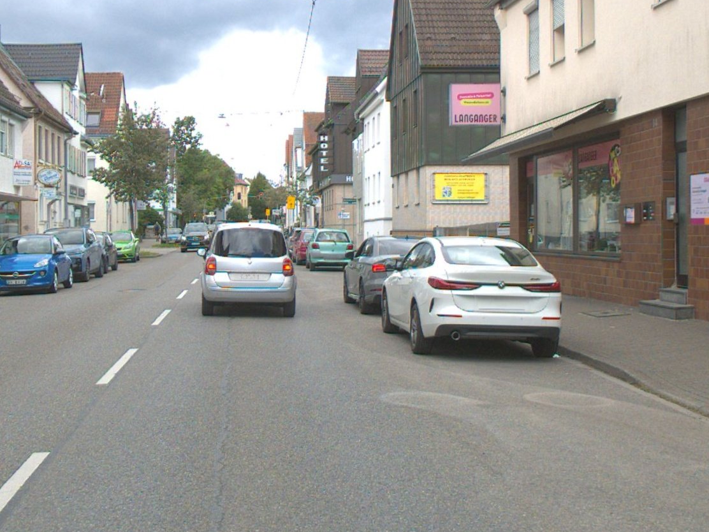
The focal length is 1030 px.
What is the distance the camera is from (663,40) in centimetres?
1643

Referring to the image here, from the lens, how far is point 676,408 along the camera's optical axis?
9.63 m

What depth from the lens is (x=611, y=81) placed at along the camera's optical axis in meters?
18.8

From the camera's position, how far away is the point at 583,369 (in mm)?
11948

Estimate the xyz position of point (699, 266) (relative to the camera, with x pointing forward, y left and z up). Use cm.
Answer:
(1573, -507, 1)

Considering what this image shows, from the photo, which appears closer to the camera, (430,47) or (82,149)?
(430,47)

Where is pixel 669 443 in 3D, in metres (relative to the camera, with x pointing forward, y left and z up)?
(8.00, -2.34, -1.25)

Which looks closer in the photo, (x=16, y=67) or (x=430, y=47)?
(x=430, y=47)

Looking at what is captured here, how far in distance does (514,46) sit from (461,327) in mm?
14217

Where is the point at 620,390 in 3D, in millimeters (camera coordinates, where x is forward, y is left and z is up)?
(10528, -2614, -1167)

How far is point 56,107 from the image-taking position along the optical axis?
2062 inches

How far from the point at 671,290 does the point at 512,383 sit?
22.7ft

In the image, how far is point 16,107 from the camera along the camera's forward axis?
131 ft

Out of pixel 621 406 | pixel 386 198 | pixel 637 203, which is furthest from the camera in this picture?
pixel 386 198

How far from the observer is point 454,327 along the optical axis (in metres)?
12.4

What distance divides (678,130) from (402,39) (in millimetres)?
27010

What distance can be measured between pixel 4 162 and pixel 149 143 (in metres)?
17.8

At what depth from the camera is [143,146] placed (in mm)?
54875

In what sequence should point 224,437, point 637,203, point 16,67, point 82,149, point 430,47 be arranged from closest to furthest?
point 224,437, point 637,203, point 430,47, point 16,67, point 82,149

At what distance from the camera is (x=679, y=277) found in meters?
16.9

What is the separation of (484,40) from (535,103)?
15.7 m

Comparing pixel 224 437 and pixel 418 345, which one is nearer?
pixel 224 437

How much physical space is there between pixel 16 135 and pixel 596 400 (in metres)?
34.7
